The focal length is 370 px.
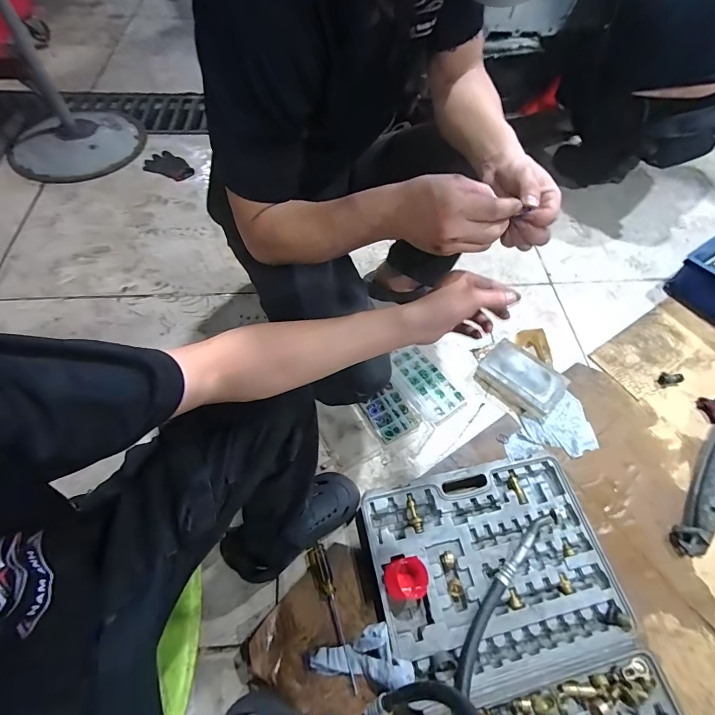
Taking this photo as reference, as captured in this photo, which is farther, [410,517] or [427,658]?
[410,517]

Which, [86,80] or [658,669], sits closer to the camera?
[658,669]

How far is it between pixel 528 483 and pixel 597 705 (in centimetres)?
36.1

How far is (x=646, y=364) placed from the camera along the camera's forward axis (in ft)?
3.381

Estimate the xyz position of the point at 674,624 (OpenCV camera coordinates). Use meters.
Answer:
(0.606, 0.511, 0.715)

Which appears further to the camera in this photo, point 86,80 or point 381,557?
point 86,80

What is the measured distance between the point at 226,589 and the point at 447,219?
745 millimetres

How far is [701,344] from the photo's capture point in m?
1.081

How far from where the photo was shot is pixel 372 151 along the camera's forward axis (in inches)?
27.64

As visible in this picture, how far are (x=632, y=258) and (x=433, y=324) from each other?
1.196 m

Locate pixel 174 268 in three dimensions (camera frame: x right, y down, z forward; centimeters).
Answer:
(-56.0, -27.2, 114.1)

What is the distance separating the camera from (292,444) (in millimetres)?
457

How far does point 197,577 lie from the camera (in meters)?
0.553

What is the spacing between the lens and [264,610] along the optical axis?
696 mm

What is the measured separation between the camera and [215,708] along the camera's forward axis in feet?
2.042

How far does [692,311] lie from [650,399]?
0.399m

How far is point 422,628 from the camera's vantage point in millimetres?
673

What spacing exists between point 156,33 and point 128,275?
172.9 cm

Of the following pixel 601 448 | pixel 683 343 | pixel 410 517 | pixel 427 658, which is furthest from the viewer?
pixel 683 343

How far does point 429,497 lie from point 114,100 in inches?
77.24

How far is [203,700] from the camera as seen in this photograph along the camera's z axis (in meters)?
0.627

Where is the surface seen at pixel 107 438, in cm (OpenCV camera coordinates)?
(-18.0, 5.8, 26.8)

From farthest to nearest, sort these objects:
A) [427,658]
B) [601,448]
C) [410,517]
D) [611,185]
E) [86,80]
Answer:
[86,80], [611,185], [601,448], [410,517], [427,658]
